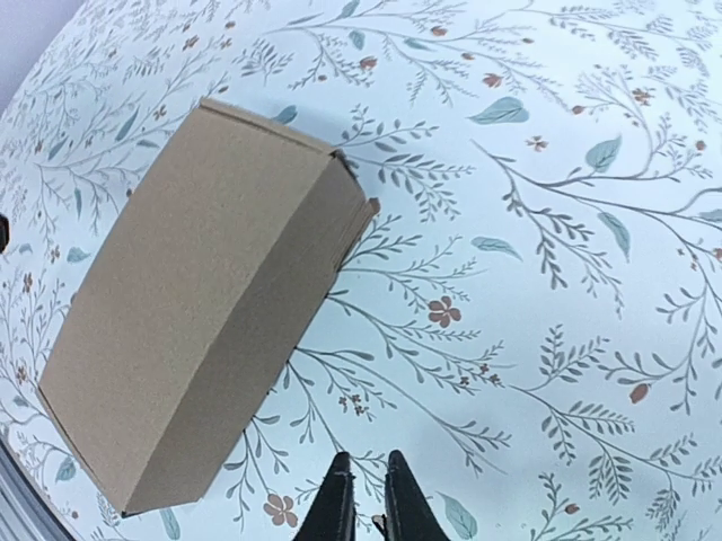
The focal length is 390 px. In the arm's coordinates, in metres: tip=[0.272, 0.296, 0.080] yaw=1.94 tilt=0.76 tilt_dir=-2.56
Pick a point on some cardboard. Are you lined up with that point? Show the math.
Cardboard: at (211, 275)
Going straight down, the gripper lands at: (398, 434)
Error right in the image ≈ -0.062 m
Error up in the image ≈ 0.062 m
Image right, in the arm's axes = (cos(yaw), sin(yaw)) = (cos(1.94), sin(1.94)) = (-0.361, 0.933)
Image up, in the arm's axes = (-sin(yaw), cos(yaw)) = (-0.933, -0.361)
Move = error right · image right + error up · image up = -0.062 · (-0.361, 0.933) + 0.062 · (-0.933, -0.361) = (-0.035, -0.080) m
New position = tip + move = (0.272, 0.296) + (-0.035, -0.080) = (0.237, 0.216) m
Length of the move = √((-0.035)² + (-0.080)²) = 0.087 m
Lined up (within 0.02 m)? 0.087 ≥ 0.02, so no
